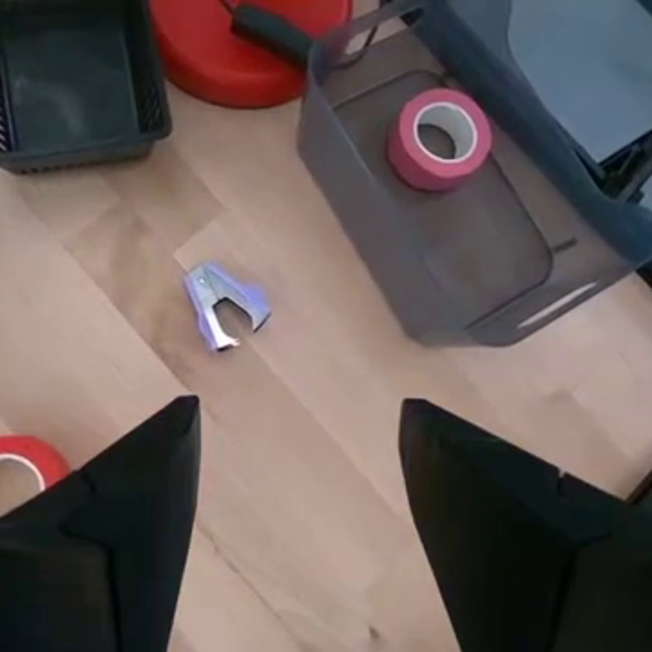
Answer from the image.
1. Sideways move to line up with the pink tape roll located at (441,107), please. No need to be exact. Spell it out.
Eleven centimetres to the right
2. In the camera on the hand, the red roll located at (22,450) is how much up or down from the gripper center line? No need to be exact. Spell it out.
Twelve centimetres down
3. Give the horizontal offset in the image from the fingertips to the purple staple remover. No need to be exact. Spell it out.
Four centimetres to the left
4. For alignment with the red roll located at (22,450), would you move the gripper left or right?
Left
